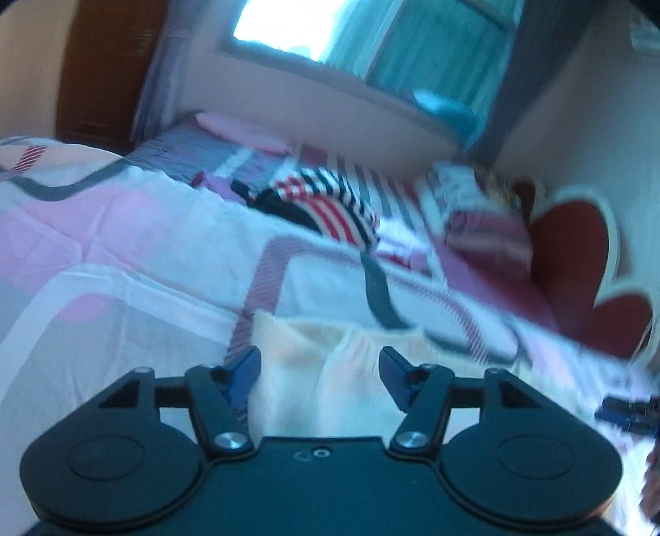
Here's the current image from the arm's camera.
Of the spot at pixel (284, 334) and the spot at pixel (321, 398), which is a longer way from the camera? Answer in a sentence.
The spot at pixel (284, 334) is more distant.
I need the actual distance from the spot at pixel (358, 301) to the spot at pixel (271, 396), not the on-screen one. Answer in a sentence.
I get 13.7 centimetres.
how far away is the spot at pixel (300, 425) from the camera in this shot
Tell me briefly.
Around 16.6 centimetres.
Determine whether the spot at pixel (358, 301) is positioned farther from the camera than the spot at pixel (162, 321).
Yes.
